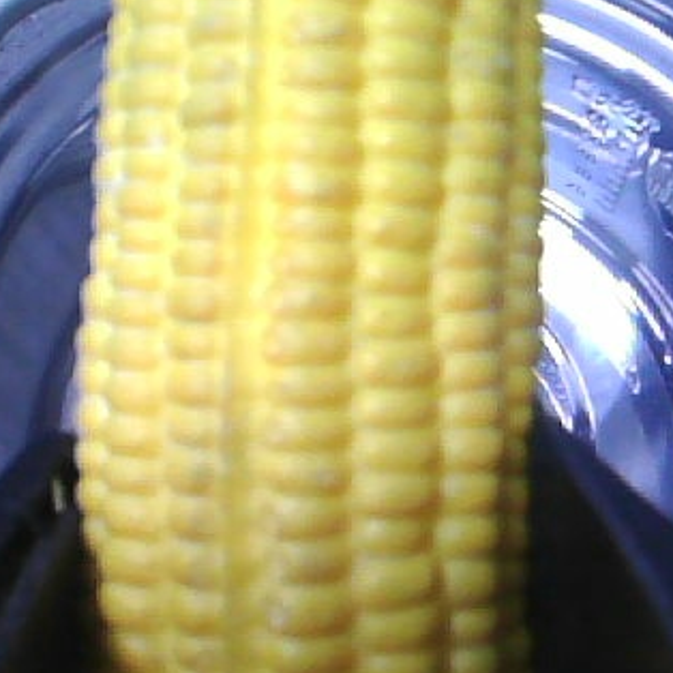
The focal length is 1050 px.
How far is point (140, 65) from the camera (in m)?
0.096
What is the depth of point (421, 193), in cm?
9.1
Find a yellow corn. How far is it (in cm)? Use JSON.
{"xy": [313, 305], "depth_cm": 8.8}
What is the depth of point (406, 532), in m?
0.087
